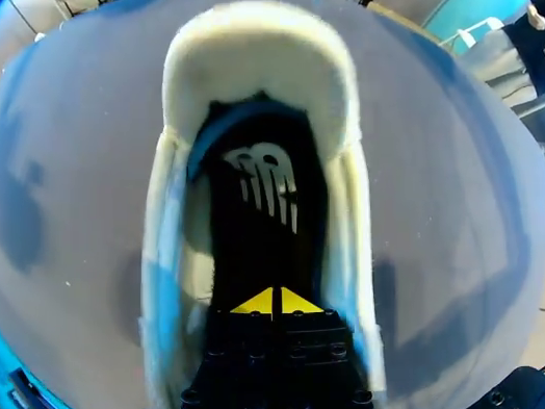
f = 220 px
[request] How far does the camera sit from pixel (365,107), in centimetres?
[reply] 16.7 cm
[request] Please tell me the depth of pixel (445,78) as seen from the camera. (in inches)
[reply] 7.4 in
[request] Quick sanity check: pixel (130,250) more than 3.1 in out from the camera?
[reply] yep
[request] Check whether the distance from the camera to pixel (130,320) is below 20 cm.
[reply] yep
